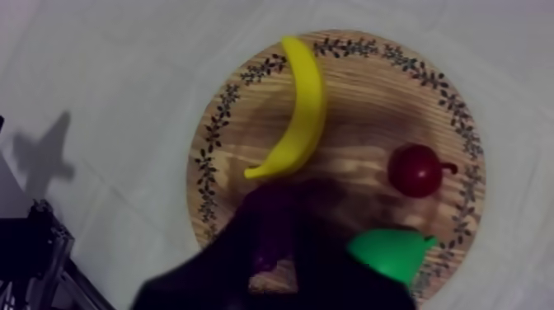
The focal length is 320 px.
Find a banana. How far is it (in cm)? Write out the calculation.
Position in the image: (289, 155)
Edge pixels: (276, 176), (311, 50)
Size in the image = sqrt((311 - 276)^2 + (176 - 50)^2) = 131 px
Real size ≈ 12.9 cm
Distance = focal length * real size / size in the image = 320 * 12.9 / 131 = 31.5 cm
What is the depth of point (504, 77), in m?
0.291
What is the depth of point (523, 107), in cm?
28.3
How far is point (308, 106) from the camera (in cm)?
29.8
